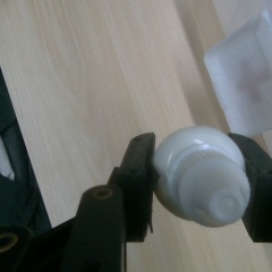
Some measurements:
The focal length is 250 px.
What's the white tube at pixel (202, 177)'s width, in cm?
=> Around 2.8 centimetres, I'd say.
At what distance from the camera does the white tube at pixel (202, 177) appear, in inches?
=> About 2.7 inches.
